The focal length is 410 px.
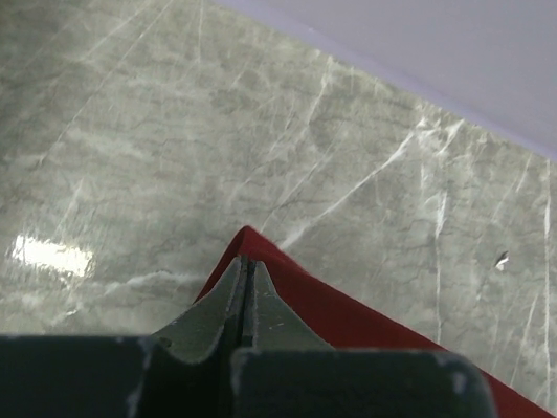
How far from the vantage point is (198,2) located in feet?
0.771

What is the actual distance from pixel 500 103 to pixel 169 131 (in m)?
0.221

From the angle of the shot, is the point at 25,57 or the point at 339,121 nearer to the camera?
the point at 25,57

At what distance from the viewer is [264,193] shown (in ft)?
0.765

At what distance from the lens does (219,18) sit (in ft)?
0.781

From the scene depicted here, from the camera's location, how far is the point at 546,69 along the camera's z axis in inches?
9.59

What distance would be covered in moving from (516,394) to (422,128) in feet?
0.618

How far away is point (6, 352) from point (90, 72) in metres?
0.208

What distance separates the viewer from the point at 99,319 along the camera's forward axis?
0.194m

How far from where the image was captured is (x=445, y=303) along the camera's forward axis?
0.267 m

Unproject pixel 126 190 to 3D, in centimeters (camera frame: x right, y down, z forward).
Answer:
(-7.8, -1.0, 20.7)

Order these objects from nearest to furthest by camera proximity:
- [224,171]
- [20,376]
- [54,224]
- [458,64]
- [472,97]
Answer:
[20,376]
[54,224]
[224,171]
[458,64]
[472,97]

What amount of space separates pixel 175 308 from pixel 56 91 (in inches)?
4.89

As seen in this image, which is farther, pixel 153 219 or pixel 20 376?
pixel 153 219

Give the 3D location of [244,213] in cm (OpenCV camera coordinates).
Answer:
(-1.9, 0.2, 22.7)

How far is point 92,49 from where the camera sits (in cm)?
21.0

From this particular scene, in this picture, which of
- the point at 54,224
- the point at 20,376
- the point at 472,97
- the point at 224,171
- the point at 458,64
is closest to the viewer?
the point at 20,376

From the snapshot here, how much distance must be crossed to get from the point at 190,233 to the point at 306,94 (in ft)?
0.360

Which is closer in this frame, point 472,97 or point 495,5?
point 495,5

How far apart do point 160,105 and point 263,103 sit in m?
0.059

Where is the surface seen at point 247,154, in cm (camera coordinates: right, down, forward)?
(-1.8, -3.1, 23.3)

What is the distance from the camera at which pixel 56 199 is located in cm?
19.5

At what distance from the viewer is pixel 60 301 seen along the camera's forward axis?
7.44 inches
